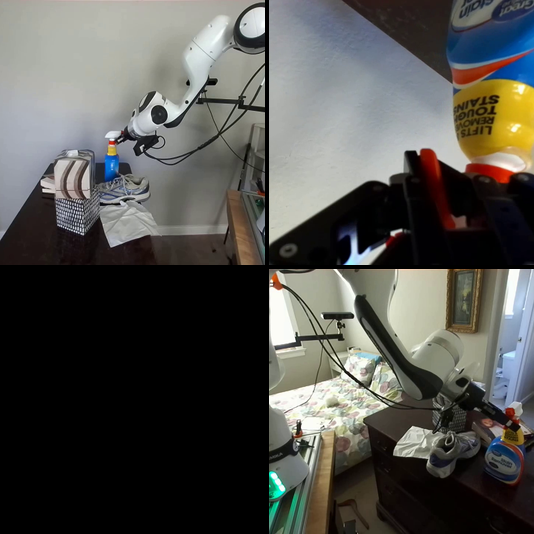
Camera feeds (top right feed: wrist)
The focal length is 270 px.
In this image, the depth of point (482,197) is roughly 109 mm.
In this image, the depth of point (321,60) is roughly 605 mm.
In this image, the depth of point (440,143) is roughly 854 mm.
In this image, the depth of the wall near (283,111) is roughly 547 mm.
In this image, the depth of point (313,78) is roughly 591 mm.
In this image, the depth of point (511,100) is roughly 167 mm.
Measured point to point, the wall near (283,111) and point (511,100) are 494 mm apart.
